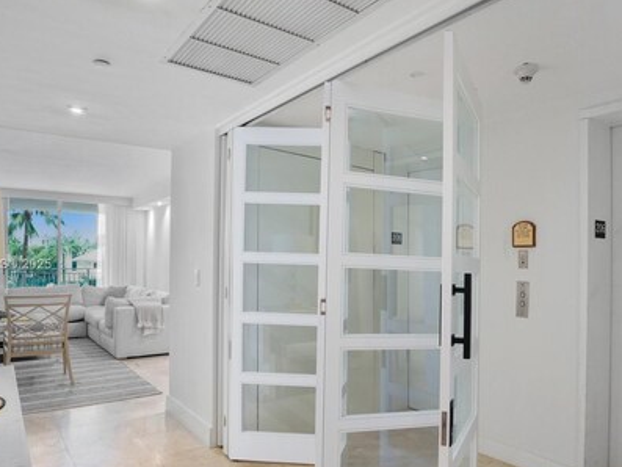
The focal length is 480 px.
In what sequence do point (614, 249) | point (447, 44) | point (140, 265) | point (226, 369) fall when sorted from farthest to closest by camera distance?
point (140, 265)
point (226, 369)
point (614, 249)
point (447, 44)

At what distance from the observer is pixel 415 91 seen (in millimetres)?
2826

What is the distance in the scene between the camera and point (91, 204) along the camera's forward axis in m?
10.3

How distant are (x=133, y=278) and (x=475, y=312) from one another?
9.39 metres

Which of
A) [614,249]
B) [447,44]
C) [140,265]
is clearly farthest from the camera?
[140,265]

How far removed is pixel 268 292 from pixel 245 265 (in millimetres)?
243

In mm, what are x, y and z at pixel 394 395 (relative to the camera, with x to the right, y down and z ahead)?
(431, 837, 2400)

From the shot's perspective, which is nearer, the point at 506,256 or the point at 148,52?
the point at 148,52

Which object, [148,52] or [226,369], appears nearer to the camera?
[148,52]

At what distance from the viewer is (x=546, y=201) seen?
2.94 meters

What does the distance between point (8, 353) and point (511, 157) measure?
5405 mm

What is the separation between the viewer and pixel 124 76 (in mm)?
2816

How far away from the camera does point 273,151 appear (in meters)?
3.38

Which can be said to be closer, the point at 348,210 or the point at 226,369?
the point at 348,210

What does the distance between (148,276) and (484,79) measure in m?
8.70

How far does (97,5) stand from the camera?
6.75ft

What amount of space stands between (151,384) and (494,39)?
470cm

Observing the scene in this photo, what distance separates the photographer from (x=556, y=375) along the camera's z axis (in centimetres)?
280

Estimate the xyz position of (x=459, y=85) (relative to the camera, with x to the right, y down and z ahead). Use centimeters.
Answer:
(58, -56, 185)

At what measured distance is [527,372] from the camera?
2.97 m

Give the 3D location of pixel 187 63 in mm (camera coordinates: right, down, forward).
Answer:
(-622, -862, 2599)

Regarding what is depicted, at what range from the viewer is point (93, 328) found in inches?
302

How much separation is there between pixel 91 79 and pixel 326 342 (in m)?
1.98
